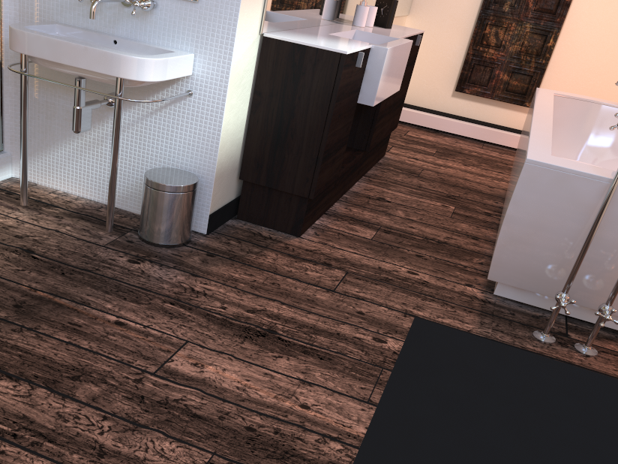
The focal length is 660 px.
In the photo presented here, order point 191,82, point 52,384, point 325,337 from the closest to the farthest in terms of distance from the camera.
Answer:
1. point 52,384
2. point 325,337
3. point 191,82

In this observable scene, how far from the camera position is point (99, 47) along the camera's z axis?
238cm

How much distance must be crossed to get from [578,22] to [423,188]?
7.46 feet

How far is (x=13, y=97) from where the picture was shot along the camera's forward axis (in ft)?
9.70

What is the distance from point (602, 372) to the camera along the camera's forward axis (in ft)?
7.91

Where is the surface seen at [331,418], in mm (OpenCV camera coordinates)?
(66, 537, 1905)

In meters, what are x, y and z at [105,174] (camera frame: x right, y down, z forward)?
(-0.91, -0.26, 2.96)

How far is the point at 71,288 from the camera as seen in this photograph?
2291 mm

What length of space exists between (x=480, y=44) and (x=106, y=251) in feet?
13.0

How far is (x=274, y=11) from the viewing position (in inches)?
110

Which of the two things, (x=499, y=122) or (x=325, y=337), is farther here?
(x=499, y=122)

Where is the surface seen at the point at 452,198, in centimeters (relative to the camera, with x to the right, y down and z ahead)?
(86, -20, 401)

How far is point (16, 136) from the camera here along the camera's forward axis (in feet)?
9.95

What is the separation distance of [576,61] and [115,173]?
4.17 m

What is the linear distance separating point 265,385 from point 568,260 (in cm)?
130

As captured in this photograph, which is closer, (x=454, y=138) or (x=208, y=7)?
(x=208, y=7)

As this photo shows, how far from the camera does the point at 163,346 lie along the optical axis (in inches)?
81.7

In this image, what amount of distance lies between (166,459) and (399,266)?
1560 millimetres

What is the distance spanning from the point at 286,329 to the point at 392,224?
4.22ft

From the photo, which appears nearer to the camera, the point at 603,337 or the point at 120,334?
the point at 120,334

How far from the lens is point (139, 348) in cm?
204

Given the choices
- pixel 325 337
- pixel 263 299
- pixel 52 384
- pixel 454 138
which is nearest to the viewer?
pixel 52 384

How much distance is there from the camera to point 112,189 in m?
2.58
